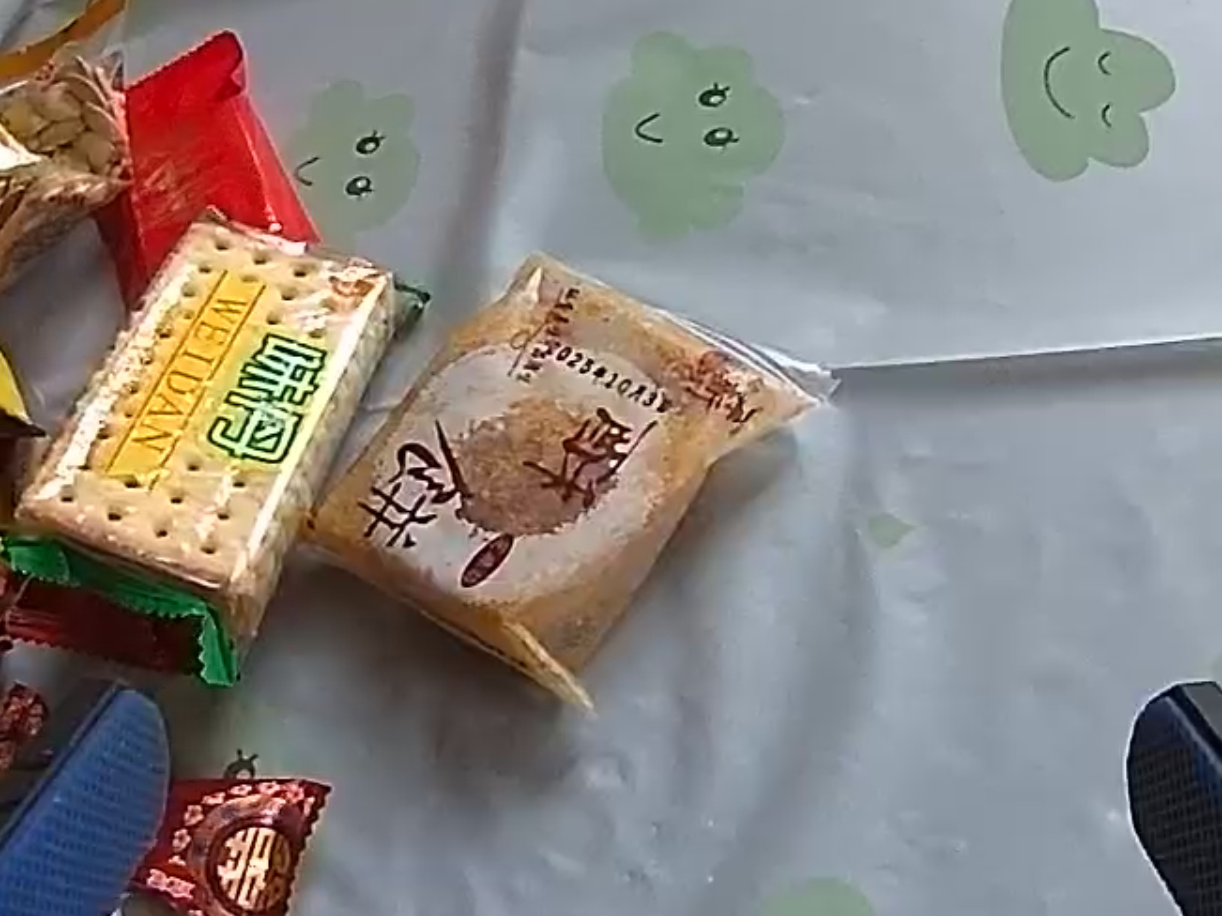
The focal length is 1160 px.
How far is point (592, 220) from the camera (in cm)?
26.6
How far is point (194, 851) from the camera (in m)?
0.18
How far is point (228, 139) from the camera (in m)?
0.29
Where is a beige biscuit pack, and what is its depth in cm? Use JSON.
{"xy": [522, 490], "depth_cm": 20.5}
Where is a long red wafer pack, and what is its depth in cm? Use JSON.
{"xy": [199, 143], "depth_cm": 28.7}
